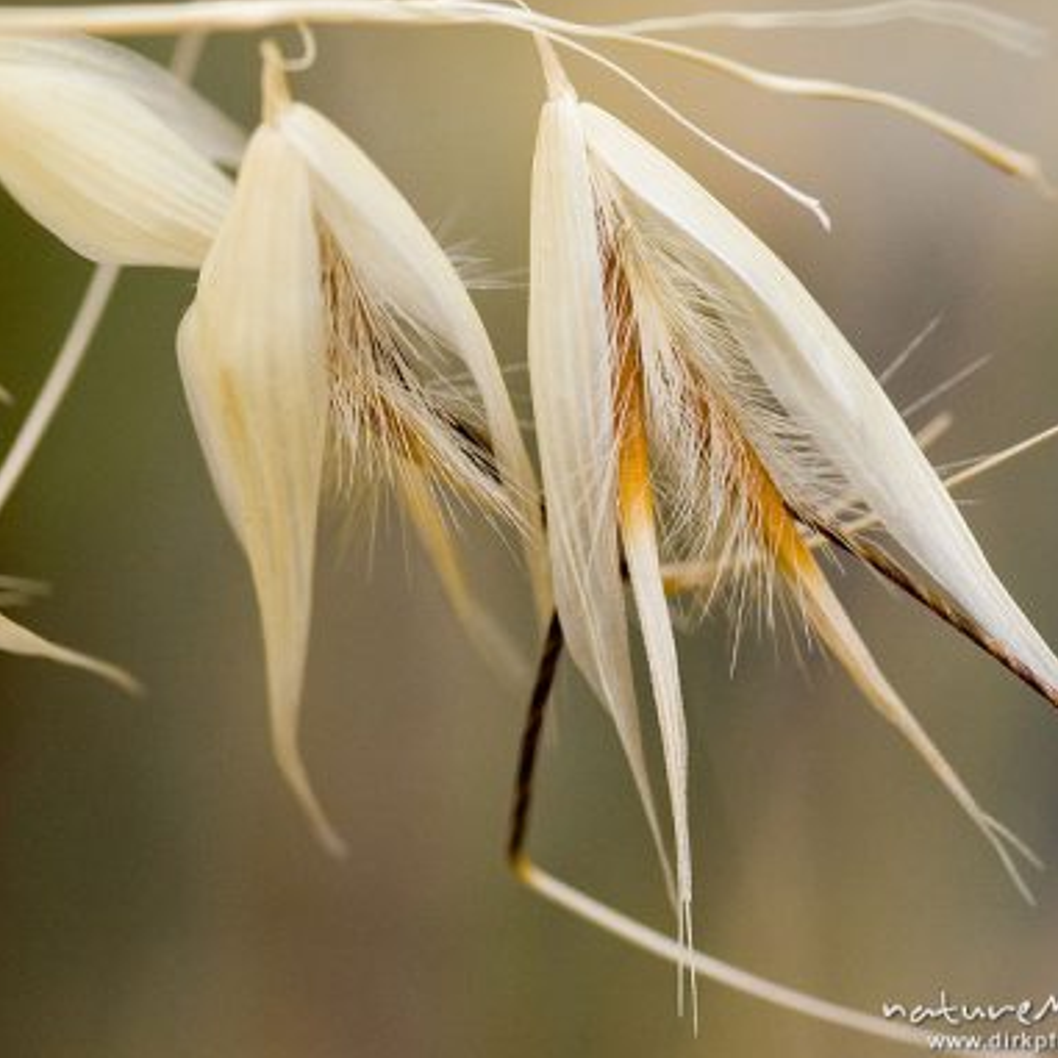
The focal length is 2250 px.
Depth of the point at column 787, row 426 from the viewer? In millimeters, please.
62 millimeters.
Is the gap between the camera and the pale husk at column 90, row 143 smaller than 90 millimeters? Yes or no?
Yes.
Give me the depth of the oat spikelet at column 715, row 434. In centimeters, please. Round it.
6 centimeters.
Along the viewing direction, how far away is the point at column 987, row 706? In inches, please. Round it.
4 inches.
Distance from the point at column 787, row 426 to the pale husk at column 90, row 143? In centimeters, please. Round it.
2 centimeters.
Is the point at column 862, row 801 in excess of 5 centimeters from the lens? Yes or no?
Yes.
